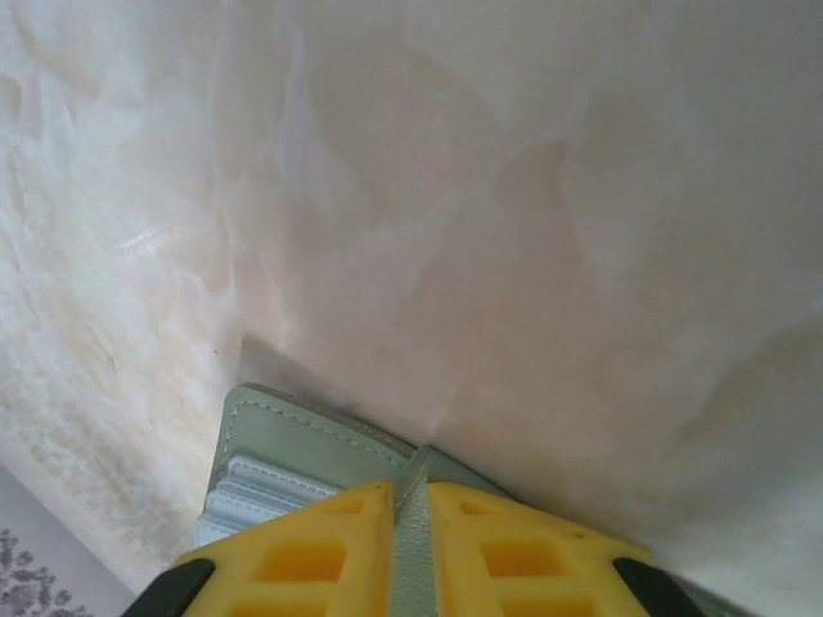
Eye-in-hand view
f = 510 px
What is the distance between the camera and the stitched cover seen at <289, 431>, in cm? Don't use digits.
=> Ten centimetres.
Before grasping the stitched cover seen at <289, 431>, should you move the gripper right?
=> No.
